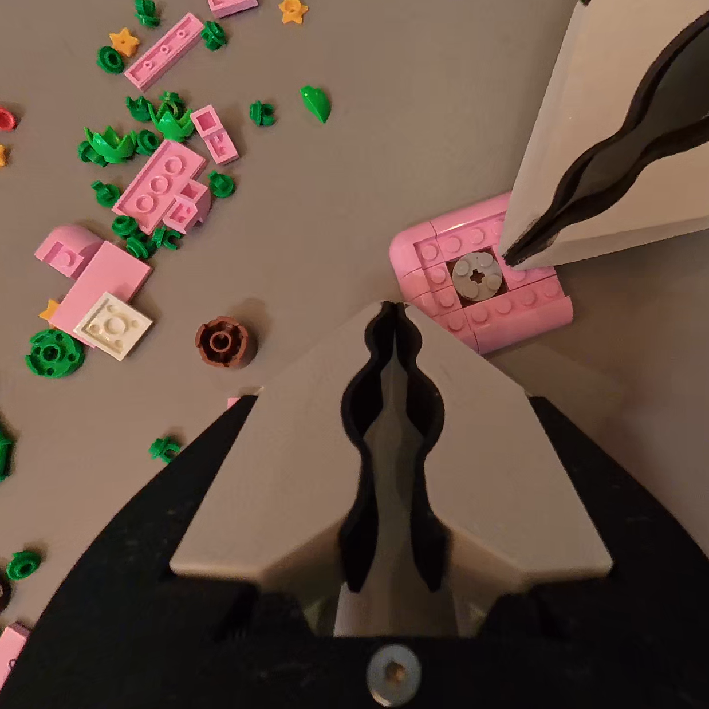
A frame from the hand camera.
Query: How do pixel <212, 476> and pixel <357, 215> compare, which is closer to the camera?
Result: Pixel <212, 476>.
Query: Identify the one closer to the camera: pixel <259, 544> or pixel <278, 413>.
Result: Pixel <259, 544>.
Query: Please give distance of pixel <259, 544> from pixel <35, 295>. (in mm)
Result: 143 mm.
Query: Camera distance of pixel <35, 295> (mm)?
Result: 168 mm.
